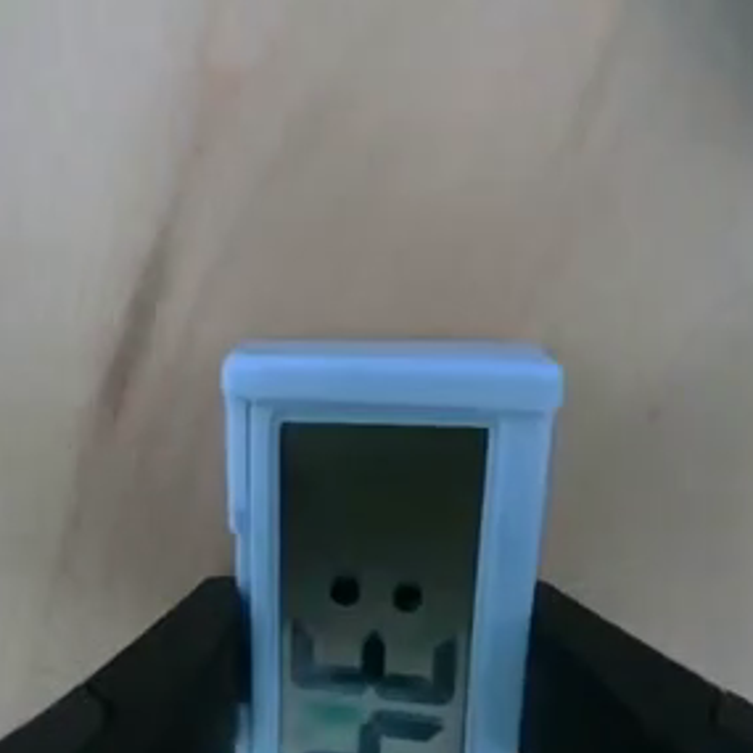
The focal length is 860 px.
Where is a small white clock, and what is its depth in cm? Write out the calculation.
Position in the image: (392, 431)
Opposite edges: (247, 601), (530, 610)
Span in pixels = √((530 - 247)² + (610 - 601)²) = 283 px
Real span ≈ 3.1 cm
Distance = focal length × real span / span in pixels = 860 × 3.1 / 283 = 9.4 cm
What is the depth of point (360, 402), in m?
0.088
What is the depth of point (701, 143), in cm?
9.8
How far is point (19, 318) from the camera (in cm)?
10.5
